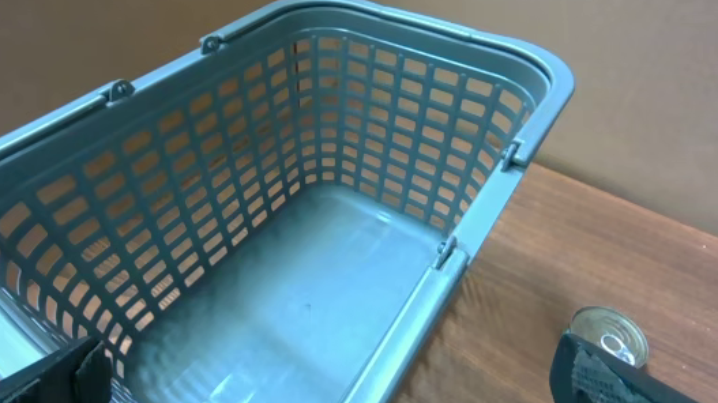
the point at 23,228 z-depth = 29.7 cm
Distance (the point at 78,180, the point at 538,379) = 47.7 cm
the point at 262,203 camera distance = 55.2 cm
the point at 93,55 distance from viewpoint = 48.6 cm
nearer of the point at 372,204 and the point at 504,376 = the point at 504,376
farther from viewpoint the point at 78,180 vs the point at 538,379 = the point at 538,379
